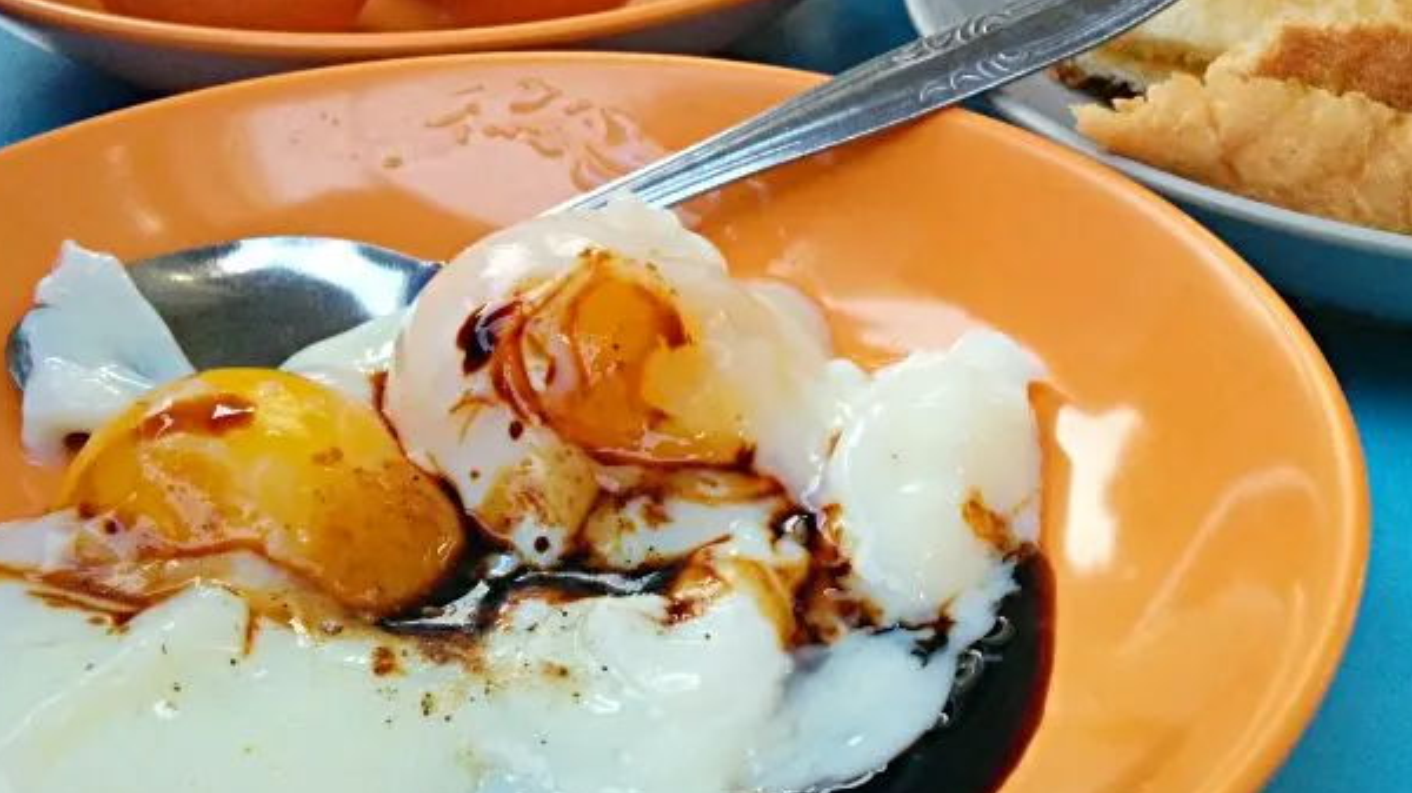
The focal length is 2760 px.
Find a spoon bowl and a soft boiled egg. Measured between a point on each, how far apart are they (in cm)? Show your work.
Spoon bowl: at (262, 297), depth ≈ 33.4 cm
Soft boiled egg: at (605, 382), depth ≈ 31.0 cm
Difference in the image plane ≈ 4.5 cm
Depth difference = 33.4 - 31.0 = 2.4 cm
Total distance = √(difference in the image plane² + depth difference²) = √(4.5² + 2.4²) = 5.1 cm
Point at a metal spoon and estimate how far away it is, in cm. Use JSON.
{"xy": [798, 128], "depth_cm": 34.7}
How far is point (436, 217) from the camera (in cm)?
35.0
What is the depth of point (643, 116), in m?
0.355
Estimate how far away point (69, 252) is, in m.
0.327
